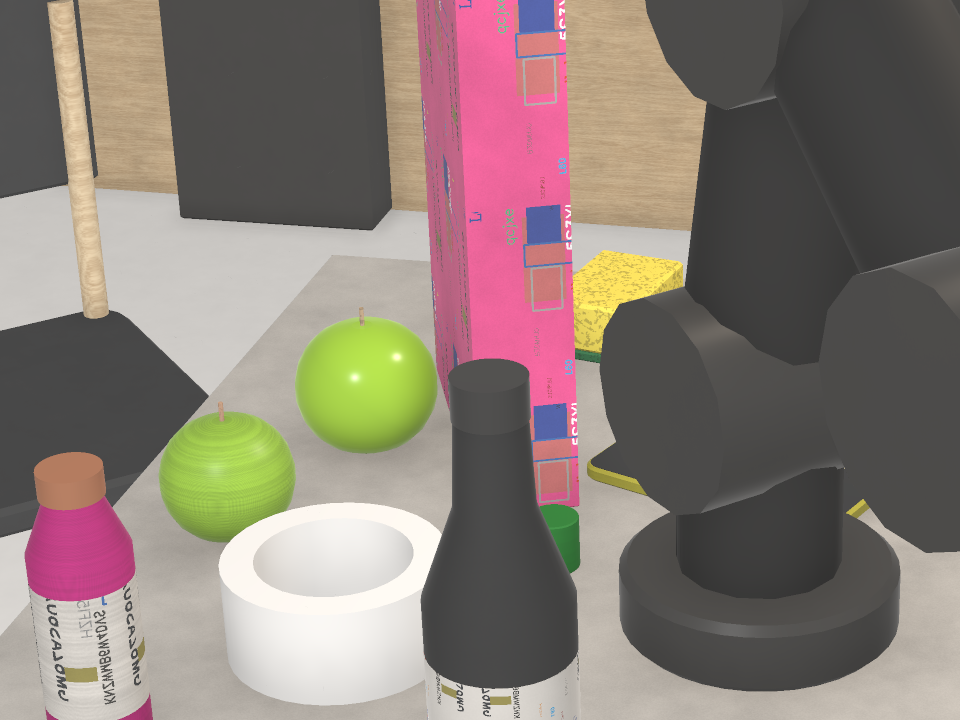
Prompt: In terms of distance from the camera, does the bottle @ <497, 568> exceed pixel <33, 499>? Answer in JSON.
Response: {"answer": false}

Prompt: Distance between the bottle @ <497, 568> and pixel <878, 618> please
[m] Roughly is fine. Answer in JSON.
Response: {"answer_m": 0.3}

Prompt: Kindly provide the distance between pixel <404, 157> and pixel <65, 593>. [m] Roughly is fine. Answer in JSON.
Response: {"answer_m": 3.2}

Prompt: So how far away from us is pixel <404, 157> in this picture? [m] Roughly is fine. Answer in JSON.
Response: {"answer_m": 4.2}

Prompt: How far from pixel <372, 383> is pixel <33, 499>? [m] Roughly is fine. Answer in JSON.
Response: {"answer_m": 1.1}

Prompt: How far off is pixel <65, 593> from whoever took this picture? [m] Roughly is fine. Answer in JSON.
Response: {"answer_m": 1.1}

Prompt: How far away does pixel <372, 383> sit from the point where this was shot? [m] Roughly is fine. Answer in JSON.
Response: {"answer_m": 1.3}

